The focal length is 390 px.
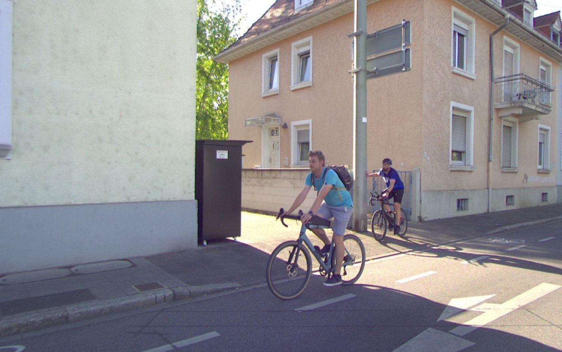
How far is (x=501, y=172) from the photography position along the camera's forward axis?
1547 cm

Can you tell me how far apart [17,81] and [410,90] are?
10.4 meters

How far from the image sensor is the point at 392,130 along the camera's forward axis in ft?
42.2

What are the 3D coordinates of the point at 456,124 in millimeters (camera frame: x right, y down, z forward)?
(6221, -1737, 13625)

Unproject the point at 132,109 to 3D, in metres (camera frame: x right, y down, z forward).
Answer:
(-2.47, -1.06, 6.59)

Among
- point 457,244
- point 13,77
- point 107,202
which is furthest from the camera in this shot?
point 457,244

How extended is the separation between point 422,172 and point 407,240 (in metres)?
3.88

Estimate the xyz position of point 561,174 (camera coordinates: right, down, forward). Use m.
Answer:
(14.79, -0.06, 20.12)

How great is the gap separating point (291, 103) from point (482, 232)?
9435 millimetres

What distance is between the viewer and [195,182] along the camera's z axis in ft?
23.8

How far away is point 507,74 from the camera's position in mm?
14791

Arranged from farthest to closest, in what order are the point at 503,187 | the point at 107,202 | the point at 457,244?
the point at 503,187, the point at 457,244, the point at 107,202

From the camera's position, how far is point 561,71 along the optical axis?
19857 mm

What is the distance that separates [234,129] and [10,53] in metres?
15.2

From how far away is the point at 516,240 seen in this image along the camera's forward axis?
8973 mm

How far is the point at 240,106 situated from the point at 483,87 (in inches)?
444

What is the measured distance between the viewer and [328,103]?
1518 cm

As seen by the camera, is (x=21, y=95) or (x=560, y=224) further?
(x=560, y=224)

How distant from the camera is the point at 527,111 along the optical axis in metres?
16.5

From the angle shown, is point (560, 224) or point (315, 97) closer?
point (560, 224)

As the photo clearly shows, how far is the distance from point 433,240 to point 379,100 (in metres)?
5.81

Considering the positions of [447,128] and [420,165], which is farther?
[447,128]

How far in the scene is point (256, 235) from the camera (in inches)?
335
